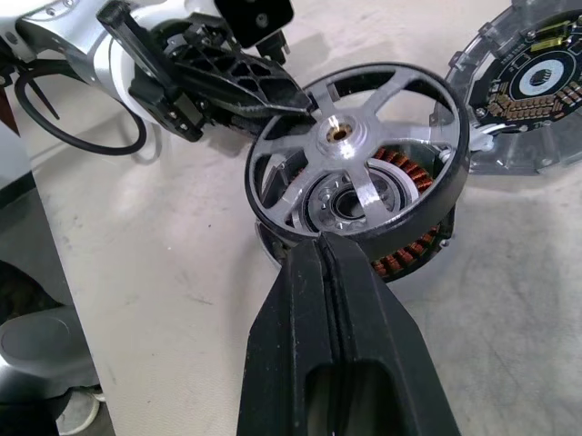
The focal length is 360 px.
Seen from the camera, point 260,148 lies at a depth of 14.4 cm.
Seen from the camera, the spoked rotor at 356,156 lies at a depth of 12.9 cm.
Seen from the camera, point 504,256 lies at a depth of 15.4 cm.
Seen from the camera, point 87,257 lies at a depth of 22.6 cm.
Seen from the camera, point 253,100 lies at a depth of 14.4 cm.
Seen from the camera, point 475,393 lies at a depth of 13.3 cm.
